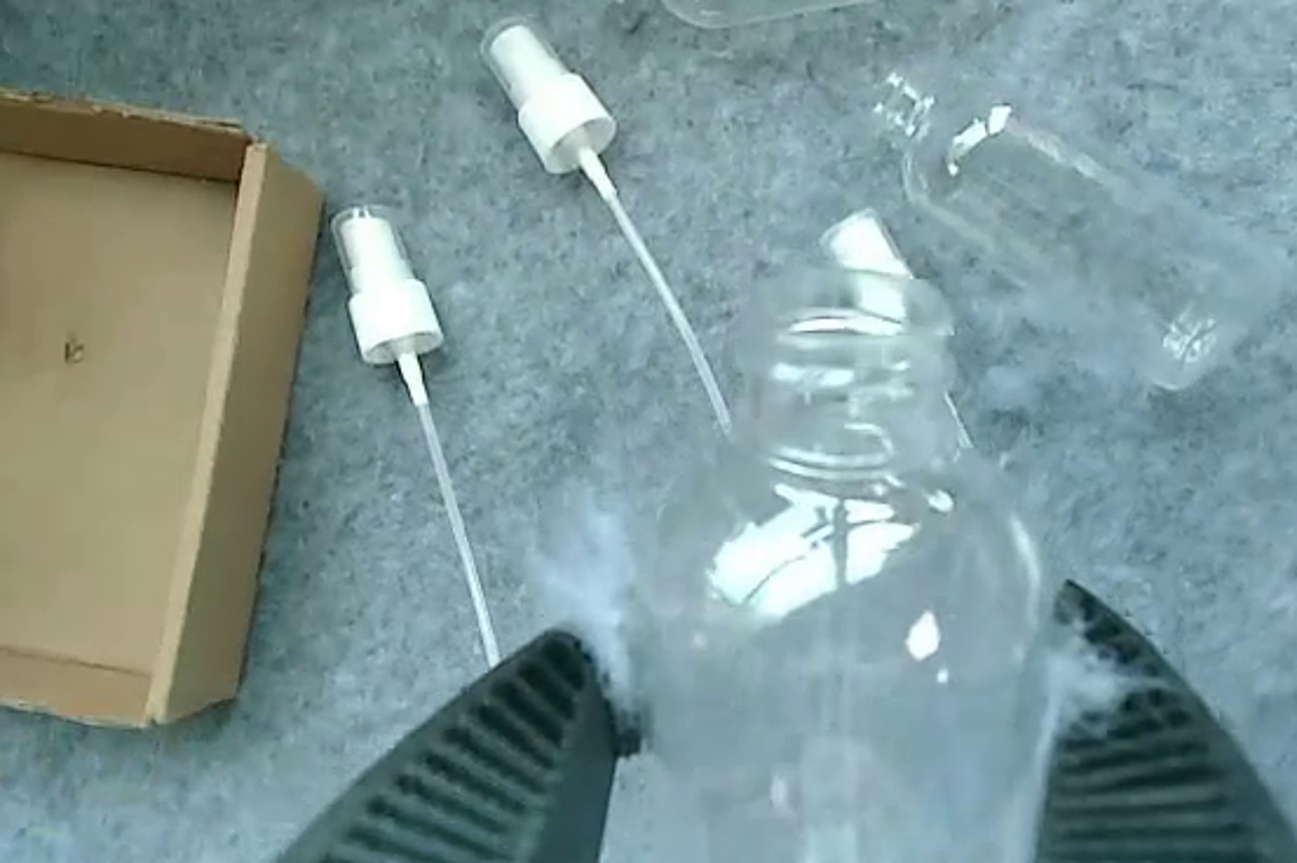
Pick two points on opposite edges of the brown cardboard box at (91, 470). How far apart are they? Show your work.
Physical span ≈ 15.7 cm
Endpoints: (59, 715), (139, 108)
Span in the image = √((139 − 59)² + (715 − 108)²) = 612 px
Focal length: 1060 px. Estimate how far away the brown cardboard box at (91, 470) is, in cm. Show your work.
Depth = focal length × physical span ÷ span in the image = 1060 × 15.7 ÷ 612 = 27.2 cm
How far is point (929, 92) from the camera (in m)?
0.30
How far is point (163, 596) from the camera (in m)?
0.31
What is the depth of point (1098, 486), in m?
0.29
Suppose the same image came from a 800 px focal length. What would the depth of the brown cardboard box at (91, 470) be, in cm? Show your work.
Depth = focal length × physical span ÷ span in the image = 800 × 15.7 ÷ 612 = 20.5 cm
